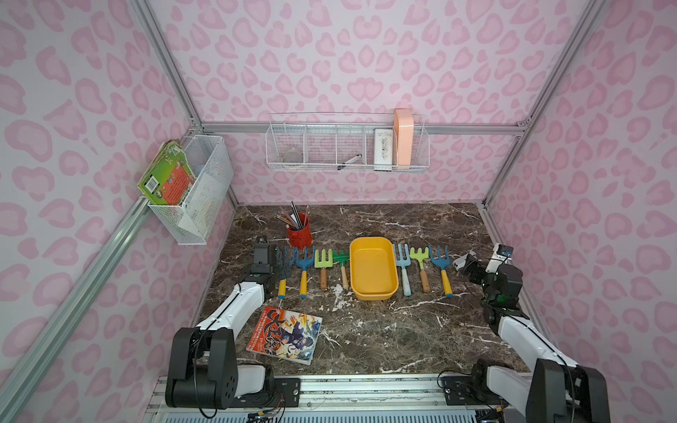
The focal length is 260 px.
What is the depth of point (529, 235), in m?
1.013
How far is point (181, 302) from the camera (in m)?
0.891
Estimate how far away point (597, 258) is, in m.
0.746
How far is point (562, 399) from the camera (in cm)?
41.0
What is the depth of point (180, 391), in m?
0.417
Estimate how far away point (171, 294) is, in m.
0.844
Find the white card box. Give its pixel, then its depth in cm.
(383, 138), 93.5 cm
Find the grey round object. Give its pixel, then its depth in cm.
(292, 155), 99.0 cm
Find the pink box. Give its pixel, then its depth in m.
(403, 118), 0.835 m
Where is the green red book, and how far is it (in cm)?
(168, 178), 73.7 cm
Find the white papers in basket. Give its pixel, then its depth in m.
(197, 217), 0.837 m
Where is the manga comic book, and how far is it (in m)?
(285, 334), 0.846 m
